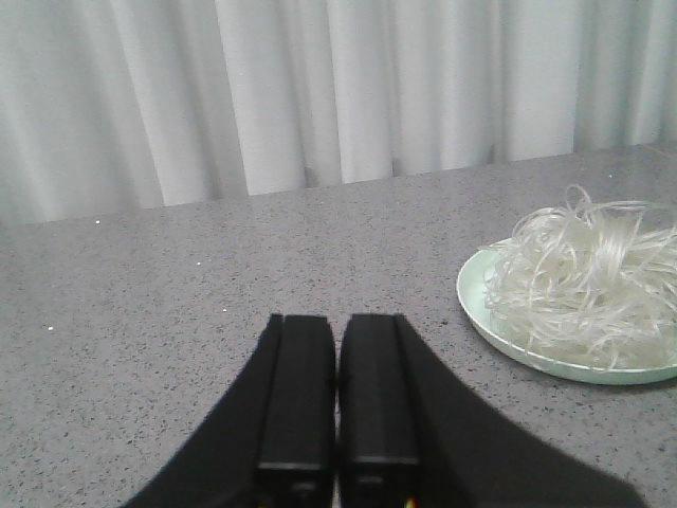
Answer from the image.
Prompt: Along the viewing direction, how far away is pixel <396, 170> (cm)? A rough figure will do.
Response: 74 cm.

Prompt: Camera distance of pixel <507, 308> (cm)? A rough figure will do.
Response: 34 cm.

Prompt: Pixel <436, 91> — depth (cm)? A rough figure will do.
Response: 68 cm.

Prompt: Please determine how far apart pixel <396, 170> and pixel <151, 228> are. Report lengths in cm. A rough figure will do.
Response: 34 cm.

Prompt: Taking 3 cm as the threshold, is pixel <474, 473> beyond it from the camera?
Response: Yep.

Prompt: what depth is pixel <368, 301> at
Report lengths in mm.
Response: 443 mm.

